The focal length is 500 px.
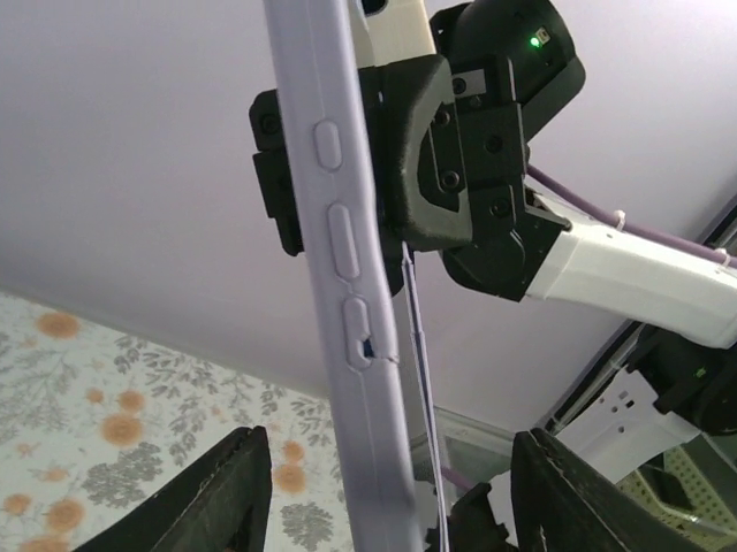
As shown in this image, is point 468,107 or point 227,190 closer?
point 468,107

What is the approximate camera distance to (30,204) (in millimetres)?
633

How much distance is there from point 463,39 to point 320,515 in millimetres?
521

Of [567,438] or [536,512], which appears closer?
[536,512]

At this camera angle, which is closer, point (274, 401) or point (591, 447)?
point (591, 447)

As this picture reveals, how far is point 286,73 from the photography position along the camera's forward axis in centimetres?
7.4

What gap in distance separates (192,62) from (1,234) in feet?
1.119

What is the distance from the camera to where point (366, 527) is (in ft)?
0.287

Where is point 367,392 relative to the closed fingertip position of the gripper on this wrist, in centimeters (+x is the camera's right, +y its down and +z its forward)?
(-0.5, -1.5, -1.4)

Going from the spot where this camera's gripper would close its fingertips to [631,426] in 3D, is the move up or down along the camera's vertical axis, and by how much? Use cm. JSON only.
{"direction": "down", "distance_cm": 9.1}

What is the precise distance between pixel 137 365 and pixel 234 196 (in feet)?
0.801

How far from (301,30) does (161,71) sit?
58.2 cm

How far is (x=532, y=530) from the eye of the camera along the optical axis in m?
0.083

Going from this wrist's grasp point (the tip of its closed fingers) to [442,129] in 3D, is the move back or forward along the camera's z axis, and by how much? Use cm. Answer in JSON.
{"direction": "forward", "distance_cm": 6.7}

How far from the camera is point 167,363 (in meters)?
0.654

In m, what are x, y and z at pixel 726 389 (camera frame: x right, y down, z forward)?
(0.262, 0.083, 0.354)

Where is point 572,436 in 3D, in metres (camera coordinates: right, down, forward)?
(0.187, 0.146, 0.448)

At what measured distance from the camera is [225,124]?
23.69 inches

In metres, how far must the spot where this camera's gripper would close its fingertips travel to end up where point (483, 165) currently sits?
0.129

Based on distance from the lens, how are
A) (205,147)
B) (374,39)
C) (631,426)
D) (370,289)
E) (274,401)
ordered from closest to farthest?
(370,289), (374,39), (631,426), (205,147), (274,401)

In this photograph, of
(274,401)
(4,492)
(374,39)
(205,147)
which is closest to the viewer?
(374,39)

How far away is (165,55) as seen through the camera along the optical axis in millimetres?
563

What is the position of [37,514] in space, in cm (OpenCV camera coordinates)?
(-29.1, 21.0, 44.3)

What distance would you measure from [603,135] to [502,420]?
0.501 meters

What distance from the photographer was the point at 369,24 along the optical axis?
171 mm

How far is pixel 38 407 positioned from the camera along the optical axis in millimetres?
523

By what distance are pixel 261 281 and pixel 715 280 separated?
1.766ft
